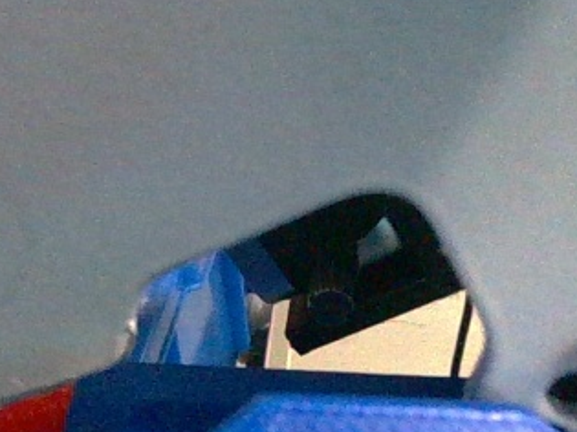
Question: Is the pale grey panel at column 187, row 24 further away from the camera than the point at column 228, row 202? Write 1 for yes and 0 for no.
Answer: 0

